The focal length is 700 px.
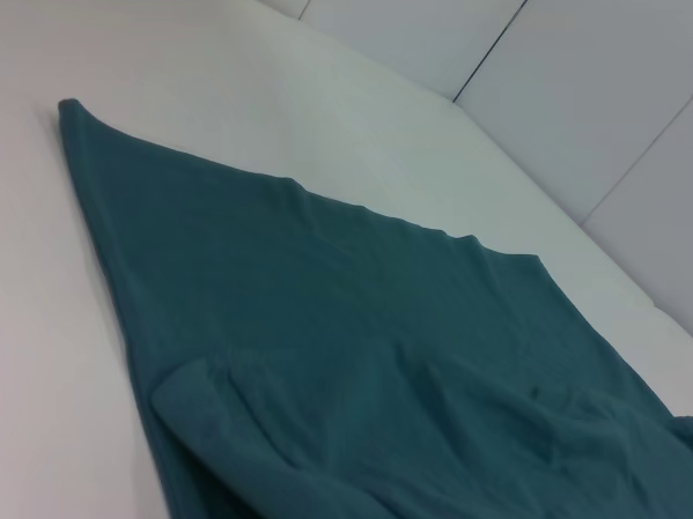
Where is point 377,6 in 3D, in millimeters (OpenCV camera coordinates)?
(52, -423, 1182)

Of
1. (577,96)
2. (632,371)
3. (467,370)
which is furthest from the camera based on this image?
(577,96)

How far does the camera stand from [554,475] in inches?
17.28

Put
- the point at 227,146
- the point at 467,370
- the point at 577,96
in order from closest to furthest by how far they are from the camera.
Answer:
the point at 467,370
the point at 227,146
the point at 577,96

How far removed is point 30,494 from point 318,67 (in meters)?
0.81

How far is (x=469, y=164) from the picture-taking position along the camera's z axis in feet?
3.40

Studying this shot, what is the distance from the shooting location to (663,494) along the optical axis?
1.643 ft

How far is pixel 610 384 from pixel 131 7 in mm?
579

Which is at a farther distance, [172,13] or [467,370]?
[172,13]

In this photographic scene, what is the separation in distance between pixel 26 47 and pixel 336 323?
0.975 feet

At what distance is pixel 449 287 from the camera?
0.59 meters

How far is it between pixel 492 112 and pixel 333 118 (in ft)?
1.95

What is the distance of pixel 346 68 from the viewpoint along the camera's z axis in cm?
106.2

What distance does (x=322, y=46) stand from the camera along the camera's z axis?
109.1 centimetres

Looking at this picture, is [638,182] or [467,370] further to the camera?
[638,182]

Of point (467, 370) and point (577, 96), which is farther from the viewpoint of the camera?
point (577, 96)

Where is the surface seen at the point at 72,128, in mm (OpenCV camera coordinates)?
(-171, -82, 443)

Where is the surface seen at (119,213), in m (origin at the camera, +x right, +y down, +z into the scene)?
(-0.128, -0.026, 0.399)

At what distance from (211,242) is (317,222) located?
0.428ft

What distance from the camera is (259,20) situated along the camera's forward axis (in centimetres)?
98.4

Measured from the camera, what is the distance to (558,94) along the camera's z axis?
1.22 metres

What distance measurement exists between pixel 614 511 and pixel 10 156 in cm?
41.3

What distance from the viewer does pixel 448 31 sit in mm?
1275
